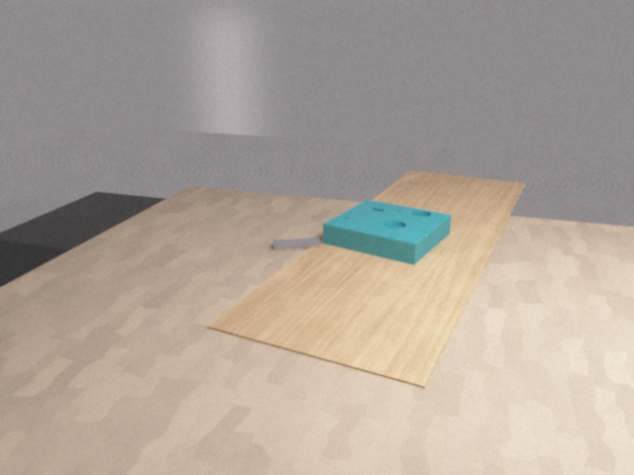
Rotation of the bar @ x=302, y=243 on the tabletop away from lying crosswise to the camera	8°
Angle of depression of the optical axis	22°
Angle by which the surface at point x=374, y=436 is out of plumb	90°
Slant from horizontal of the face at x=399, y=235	1°
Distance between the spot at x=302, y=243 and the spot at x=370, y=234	4 inches
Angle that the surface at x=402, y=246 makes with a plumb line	1°
